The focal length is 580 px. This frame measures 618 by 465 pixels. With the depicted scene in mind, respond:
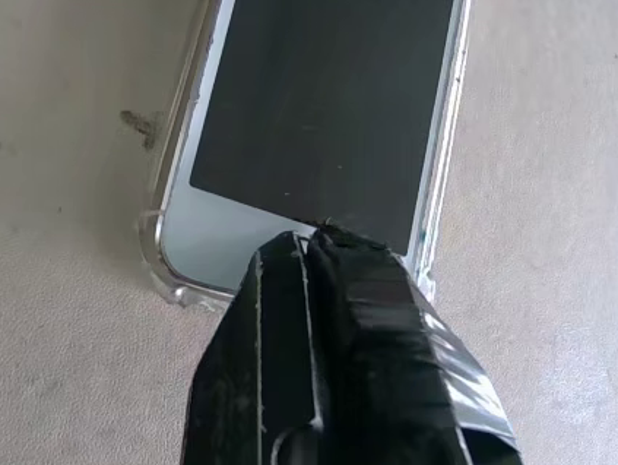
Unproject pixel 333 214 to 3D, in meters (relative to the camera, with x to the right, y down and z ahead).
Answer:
(0.004, -0.003, 0.109)

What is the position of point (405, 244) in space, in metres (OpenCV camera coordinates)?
(0.019, 0.002, 0.117)

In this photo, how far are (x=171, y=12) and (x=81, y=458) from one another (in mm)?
80

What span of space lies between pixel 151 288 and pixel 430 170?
0.198 ft

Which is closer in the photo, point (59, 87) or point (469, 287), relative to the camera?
point (59, 87)

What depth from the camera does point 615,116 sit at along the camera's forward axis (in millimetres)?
177

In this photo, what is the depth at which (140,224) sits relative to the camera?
9.7cm

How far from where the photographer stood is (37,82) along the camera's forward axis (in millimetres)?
92

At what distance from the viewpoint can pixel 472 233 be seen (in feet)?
0.48

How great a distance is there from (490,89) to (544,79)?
2.1 centimetres

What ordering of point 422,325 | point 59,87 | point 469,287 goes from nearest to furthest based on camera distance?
point 422,325
point 59,87
point 469,287

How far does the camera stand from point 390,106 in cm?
11.6

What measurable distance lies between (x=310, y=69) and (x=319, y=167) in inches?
0.71

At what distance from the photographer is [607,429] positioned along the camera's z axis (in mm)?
169

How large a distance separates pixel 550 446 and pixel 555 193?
6.6 centimetres

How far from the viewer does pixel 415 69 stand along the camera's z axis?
0.12m

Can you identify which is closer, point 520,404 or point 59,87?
point 59,87

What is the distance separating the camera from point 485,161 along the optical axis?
150 millimetres

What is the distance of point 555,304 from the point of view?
0.527 feet

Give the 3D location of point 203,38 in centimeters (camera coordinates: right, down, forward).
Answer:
(-1.8, -3.4, 9.8)

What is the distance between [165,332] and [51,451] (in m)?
0.03

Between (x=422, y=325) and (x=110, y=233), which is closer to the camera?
(x=422, y=325)

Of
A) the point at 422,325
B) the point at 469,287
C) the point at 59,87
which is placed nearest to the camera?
the point at 422,325
